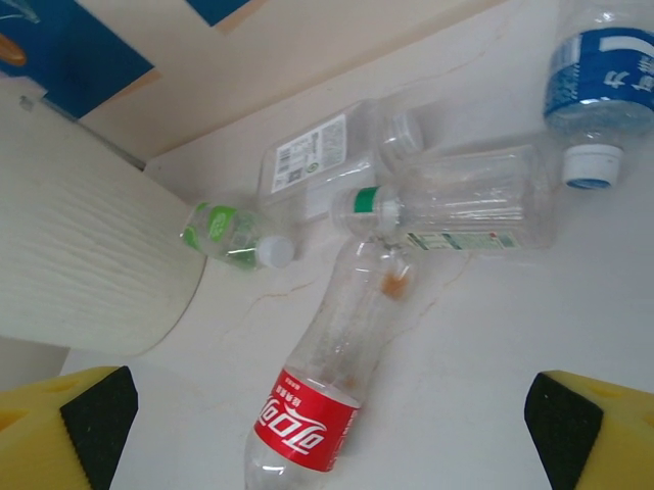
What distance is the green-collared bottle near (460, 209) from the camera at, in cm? Somewhere near 27.0 centimeters.
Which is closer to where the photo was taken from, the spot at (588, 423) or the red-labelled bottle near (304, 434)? It's the spot at (588, 423).
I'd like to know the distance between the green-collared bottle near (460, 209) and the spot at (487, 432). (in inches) Around 5.5 inches.
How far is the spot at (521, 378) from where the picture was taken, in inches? I'd estimate 9.5 inches.
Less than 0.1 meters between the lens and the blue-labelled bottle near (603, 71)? Nope
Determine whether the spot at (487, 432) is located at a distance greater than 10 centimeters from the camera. Yep
